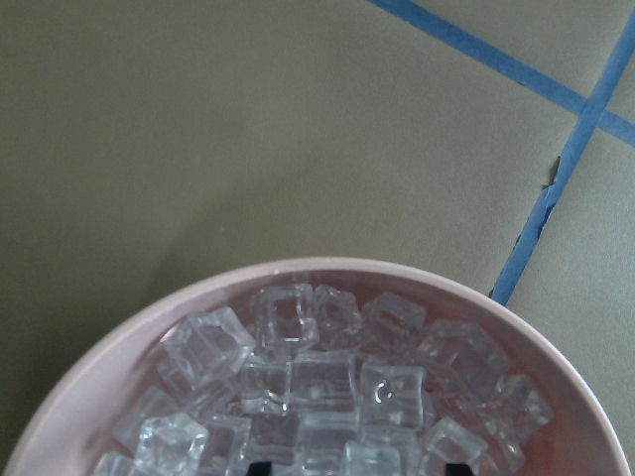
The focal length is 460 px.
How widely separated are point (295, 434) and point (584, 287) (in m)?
0.171

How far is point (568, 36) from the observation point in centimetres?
23.7

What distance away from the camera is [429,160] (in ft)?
0.771

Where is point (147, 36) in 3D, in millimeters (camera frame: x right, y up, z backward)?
(-84, 99, -225)

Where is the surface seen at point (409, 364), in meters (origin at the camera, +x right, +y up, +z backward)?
(0.036, -0.050, -0.180)

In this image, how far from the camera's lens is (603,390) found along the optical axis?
0.245 meters

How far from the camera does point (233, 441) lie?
177 mm

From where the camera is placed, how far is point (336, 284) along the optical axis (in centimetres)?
18.5

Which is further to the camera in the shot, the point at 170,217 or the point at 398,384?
the point at 170,217

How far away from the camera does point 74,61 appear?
224mm

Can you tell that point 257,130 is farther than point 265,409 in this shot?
Yes

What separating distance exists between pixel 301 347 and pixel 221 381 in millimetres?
33

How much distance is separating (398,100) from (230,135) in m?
0.087

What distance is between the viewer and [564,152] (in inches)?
9.40

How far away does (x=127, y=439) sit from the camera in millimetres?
177

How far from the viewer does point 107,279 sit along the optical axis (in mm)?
228

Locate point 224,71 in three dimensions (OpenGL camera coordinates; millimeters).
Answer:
(-47, 82, -228)

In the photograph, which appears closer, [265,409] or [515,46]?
[265,409]

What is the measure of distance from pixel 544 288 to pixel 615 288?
0.039m

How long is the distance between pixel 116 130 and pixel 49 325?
0.103m

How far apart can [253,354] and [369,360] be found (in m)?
0.046
